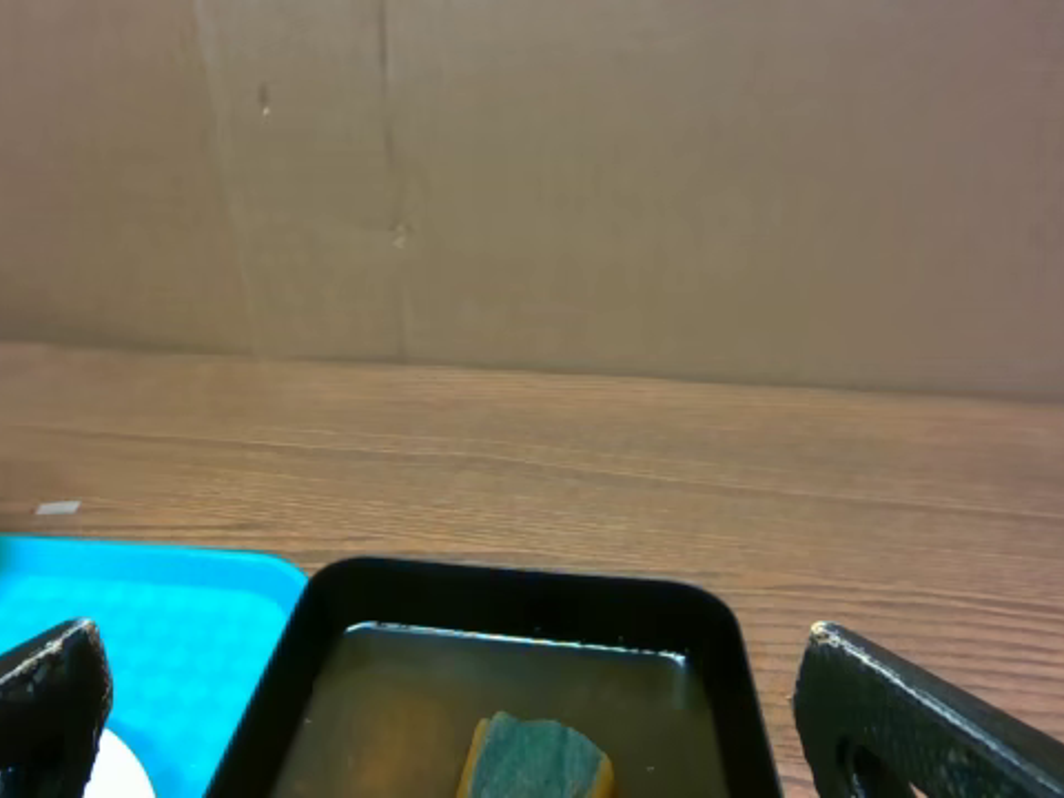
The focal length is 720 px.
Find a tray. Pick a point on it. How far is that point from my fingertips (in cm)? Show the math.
Where the fingertips would meet: at (446, 660), depth ≈ 9.5 cm
Tray: at (426, 643), depth ≈ 34.0 cm
Forward = object depth - fingertip depth = 34.0 - 9.5 = 24.5 cm
Right of the fingertips ≈ -1.0 cm
Down from the fingertips ≈ 8.3 cm
Distance = √(forward² + right² + down²) = √(24.5² + (-1.0)² + 8.3²) = 25.9 cm
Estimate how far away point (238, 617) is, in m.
0.36
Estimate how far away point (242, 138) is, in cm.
58.1
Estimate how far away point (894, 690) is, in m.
0.07
